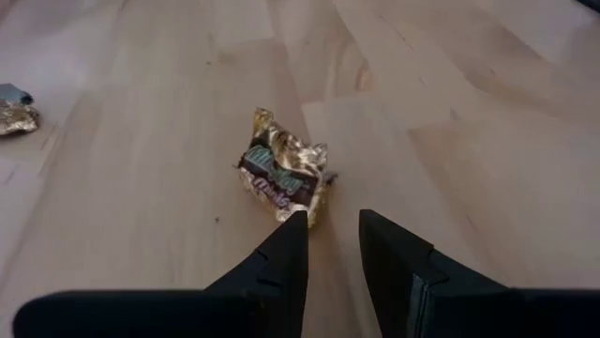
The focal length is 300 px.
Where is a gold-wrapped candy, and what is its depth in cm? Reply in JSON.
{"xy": [286, 176], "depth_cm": 12.1}
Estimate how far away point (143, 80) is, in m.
0.202
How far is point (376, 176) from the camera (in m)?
0.133
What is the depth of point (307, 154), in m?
0.123
